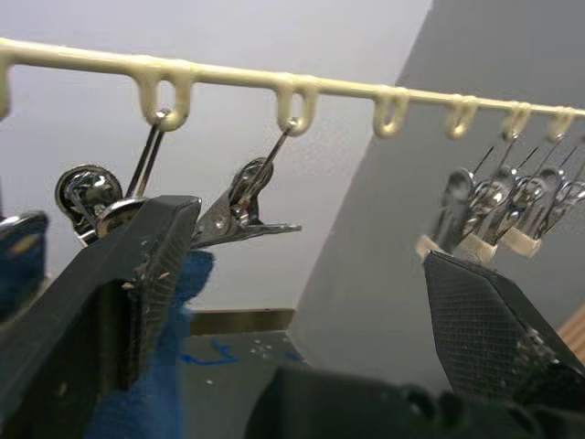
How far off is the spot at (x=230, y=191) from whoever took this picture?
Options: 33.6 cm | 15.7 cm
15.7 cm
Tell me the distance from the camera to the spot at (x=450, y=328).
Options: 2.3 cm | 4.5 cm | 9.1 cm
9.1 cm
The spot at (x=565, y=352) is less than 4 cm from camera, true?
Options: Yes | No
No
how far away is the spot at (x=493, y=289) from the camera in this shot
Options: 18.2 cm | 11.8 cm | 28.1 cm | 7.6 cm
7.6 cm
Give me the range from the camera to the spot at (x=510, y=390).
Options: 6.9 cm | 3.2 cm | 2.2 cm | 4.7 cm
6.9 cm
